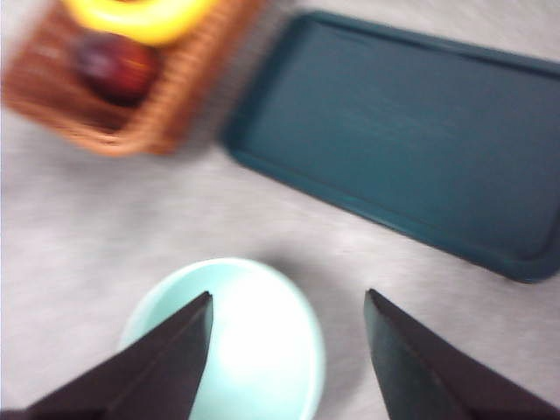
How long is a straight line from the fingertips to the basket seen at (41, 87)? 15.0in
Is the pointing axis of your fingers within 2in of the dark tray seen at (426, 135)? Answer yes or no. no
Tell me the distance from the viewpoint to the dark tray. 11.7in
Which ways, and how much each, should the gripper shift so its fingertips land on the light green bowl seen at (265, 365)? left by 0.6in, down by 4.9in and forward by 4.3in
